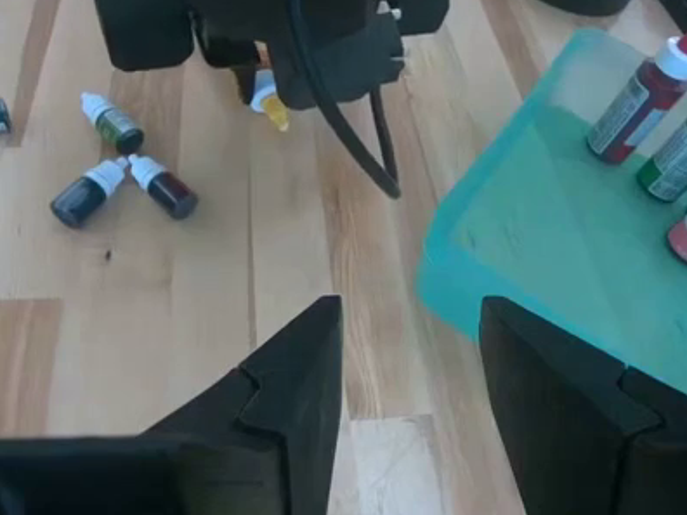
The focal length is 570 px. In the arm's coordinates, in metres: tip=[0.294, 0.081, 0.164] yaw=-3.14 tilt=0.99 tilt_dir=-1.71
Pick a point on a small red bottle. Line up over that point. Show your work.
Small red bottle: pixel (656, 87)
Where the gripper would land: (293, 488)
Error right in the picture ≈ 0.217 m
Error up in the picture ≈ 0.243 m
Picture right, in the arm's axes = (cos(yaw), sin(yaw)) = (cos(-3.14), sin(-3.14)) = (-1.000, -0.002)
Picture up, in the arm's axes = (-sin(yaw), cos(yaw)) = (0.002, -1.000)
Move = error right · picture right + error up · picture up = 0.217 · (-1.000, -0.002) + 0.243 · (0.002, -1.000) = (-0.217, -0.243) m
Target = tip + move = (0.294, 0.081) + (-0.217, -0.243) = (0.077, -0.162) m
Length of the move = √((-0.217)² + (-0.243)²) = 0.326 m
Already lined up (within 0.02 m)? 0.326 ≥ 0.02, so no
